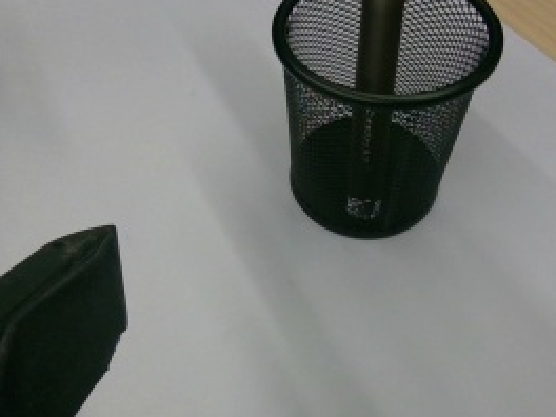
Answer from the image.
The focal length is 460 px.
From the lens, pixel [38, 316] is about 64 millimeters away.
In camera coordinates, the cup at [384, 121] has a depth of 165 millimeters.
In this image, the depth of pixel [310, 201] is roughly 235 millimeters.
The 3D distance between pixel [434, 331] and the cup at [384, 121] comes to 103 millimeters.
